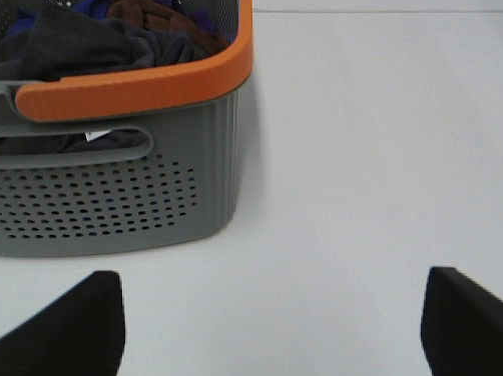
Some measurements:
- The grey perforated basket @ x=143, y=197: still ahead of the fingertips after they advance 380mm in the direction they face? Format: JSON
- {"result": false}
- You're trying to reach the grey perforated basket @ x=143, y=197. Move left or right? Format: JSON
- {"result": "left"}
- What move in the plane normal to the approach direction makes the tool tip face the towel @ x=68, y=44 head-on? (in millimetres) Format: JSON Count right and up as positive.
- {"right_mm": -164, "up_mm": 27}
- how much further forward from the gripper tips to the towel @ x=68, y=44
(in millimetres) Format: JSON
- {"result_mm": 323}
